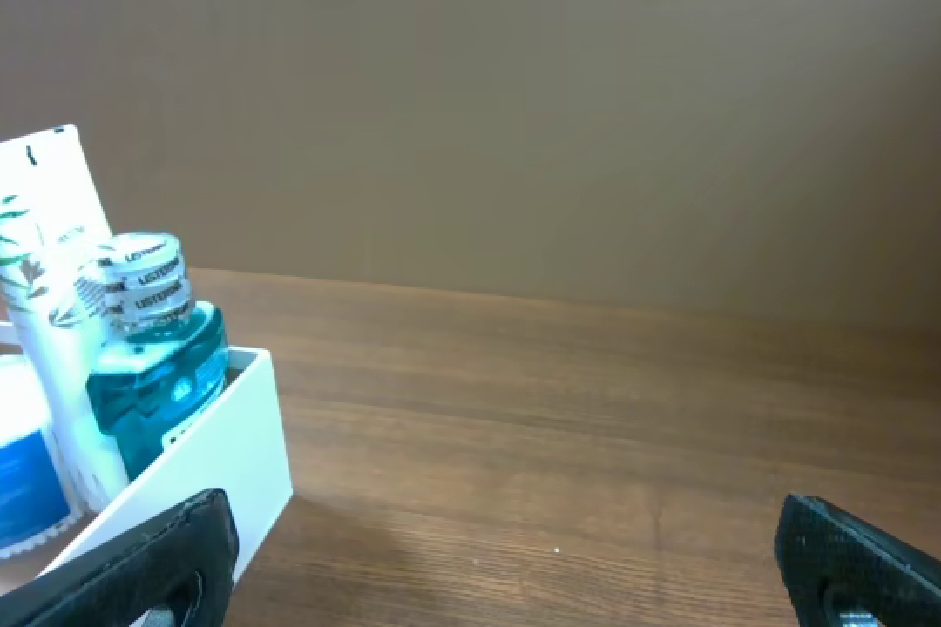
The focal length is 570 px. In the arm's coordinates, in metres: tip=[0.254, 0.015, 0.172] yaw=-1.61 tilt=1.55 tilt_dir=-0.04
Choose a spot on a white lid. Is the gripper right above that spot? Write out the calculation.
White lid: at (9, 415)
Spot straight below the gripper: below the image
Error right in the image: about -0.246 m
Error up in the image: about 0.153 m
Image right, in the arm's axes = (cos(yaw), sin(yaw)) = (cos(-1.61), sin(-1.61)) = (-0.039, -0.999)
Image up, in the arm's axes = (-sin(yaw), cos(yaw)) = (0.999, -0.039)
Move = error right * image right + error up * image up = -0.246 * (-0.039, -0.999) + 0.153 * (0.999, -0.039) = (0.162, 0.240) m
Target = tip + move = (0.254, 0.015) + (0.162, 0.240) = (0.416, 0.255) m
Distance to move = sqrt(0.162^2 + 0.240^2) = 0.290 m
Lined up (within 0.02 m)? 0.290 >= 0.02, so no
